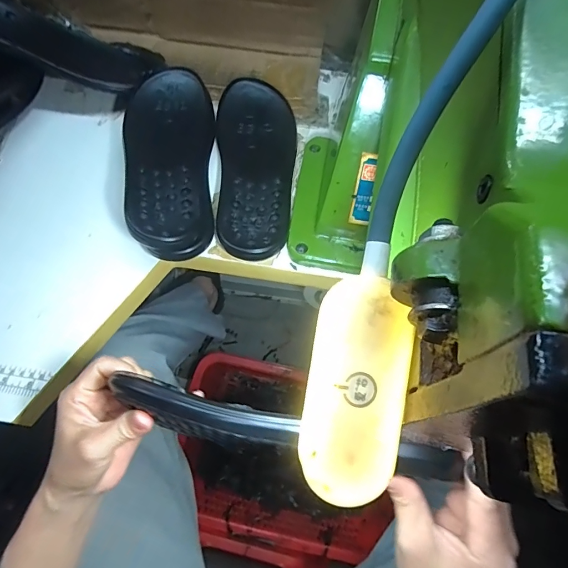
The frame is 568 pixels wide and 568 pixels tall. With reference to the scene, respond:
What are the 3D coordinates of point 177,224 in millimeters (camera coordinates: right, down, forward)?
(-115, -64, 434)

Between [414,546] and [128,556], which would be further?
[128,556]

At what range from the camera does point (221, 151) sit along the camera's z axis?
51.6cm

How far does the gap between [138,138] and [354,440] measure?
18.12 inches

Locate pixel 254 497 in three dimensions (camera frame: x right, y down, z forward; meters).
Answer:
(-0.074, 0.545, 1.027)

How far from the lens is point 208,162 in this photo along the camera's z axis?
1.645 ft

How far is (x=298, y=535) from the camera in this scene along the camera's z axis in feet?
2.992

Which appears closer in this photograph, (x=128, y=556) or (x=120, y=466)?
(x=120, y=466)

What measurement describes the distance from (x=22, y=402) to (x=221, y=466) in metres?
0.753

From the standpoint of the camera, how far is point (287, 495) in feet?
3.305

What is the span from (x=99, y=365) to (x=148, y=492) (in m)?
0.218

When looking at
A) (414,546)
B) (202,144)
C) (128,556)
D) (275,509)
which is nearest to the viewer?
(414,546)

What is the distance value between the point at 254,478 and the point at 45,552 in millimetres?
776

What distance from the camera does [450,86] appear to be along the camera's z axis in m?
0.128

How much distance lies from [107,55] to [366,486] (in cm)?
60.7

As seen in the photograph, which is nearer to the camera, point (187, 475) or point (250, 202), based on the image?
point (250, 202)

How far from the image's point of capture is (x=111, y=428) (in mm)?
307

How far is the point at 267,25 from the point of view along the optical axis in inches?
23.05

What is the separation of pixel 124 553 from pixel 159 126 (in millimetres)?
488

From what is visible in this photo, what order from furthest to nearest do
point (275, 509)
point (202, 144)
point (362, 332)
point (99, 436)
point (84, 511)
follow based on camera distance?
point (275, 509), point (202, 144), point (84, 511), point (99, 436), point (362, 332)

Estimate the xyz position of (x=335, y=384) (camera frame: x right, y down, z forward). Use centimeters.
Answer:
(1.7, 3.4, 13.5)

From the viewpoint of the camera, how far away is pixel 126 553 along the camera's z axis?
0.425m

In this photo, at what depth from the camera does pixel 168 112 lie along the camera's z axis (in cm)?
52.0
